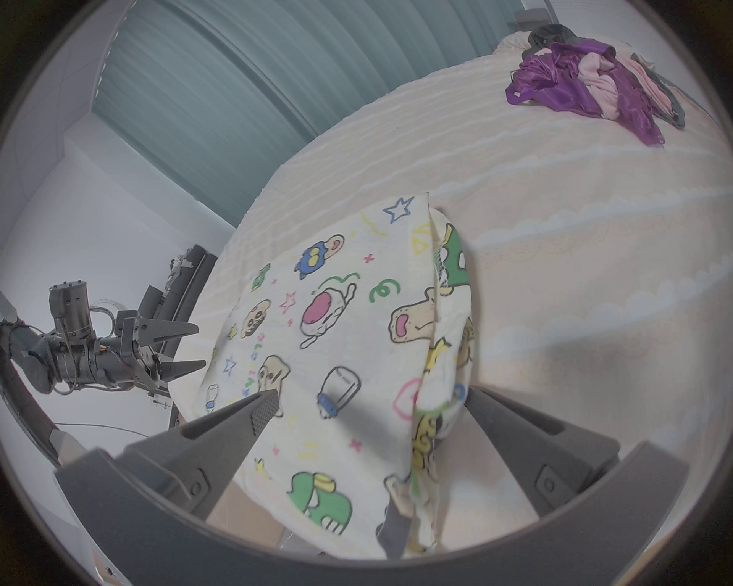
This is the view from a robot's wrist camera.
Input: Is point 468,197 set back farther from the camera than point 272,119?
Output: no
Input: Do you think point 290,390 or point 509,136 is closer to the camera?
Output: point 290,390
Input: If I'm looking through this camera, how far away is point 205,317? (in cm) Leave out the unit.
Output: 45.9
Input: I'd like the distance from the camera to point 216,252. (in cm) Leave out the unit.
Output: 192.6
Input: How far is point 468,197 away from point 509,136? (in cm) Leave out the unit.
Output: 12.8
